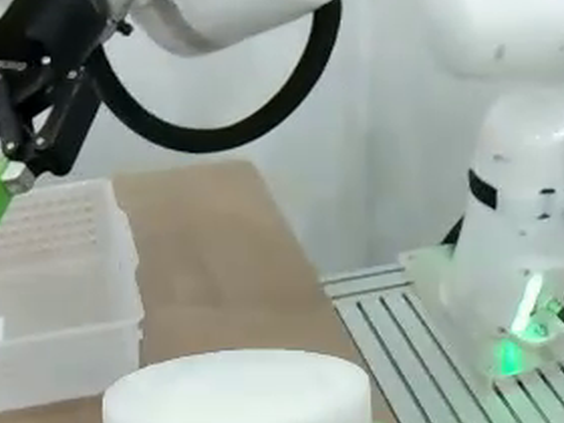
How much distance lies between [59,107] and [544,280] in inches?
22.60

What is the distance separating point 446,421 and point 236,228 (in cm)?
28.7

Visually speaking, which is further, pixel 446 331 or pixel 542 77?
pixel 446 331

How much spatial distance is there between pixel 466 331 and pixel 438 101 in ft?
3.142

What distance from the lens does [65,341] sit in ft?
1.588

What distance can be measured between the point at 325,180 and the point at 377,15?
15.55 inches

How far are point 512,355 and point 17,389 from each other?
1.734 feet

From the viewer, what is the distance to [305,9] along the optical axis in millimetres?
503

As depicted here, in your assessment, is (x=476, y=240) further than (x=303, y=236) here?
No

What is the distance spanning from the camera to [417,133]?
5.560ft

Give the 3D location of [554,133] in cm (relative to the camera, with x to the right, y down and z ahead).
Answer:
(27.6, -8.1, 70.3)

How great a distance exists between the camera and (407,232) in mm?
1799

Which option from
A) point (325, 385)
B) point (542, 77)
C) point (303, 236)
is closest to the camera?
point (325, 385)

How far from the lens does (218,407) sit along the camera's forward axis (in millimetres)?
119

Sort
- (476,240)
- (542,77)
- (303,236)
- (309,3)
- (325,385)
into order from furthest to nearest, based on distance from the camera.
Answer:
(303,236) > (476,240) > (542,77) > (309,3) > (325,385)

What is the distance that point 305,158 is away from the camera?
1.634 meters

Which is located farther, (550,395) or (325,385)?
(550,395)

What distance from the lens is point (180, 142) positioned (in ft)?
1.782

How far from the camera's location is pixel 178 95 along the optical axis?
4.925 feet

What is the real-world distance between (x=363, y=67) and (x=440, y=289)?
821mm

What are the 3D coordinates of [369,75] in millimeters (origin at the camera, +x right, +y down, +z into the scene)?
(195, -300, 1586)

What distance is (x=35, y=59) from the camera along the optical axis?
0.422 m

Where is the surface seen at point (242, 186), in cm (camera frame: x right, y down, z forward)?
(-4.3, -2.8, 80.2)
